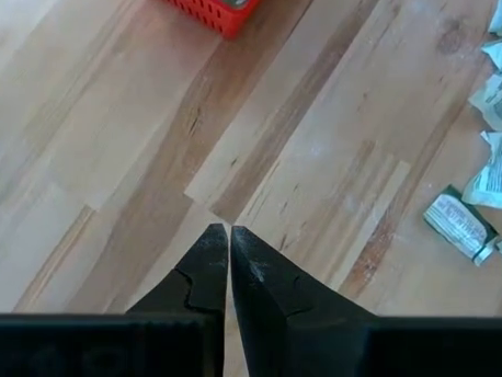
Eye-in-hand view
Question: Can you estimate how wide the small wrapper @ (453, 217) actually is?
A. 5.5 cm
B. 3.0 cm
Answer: B.

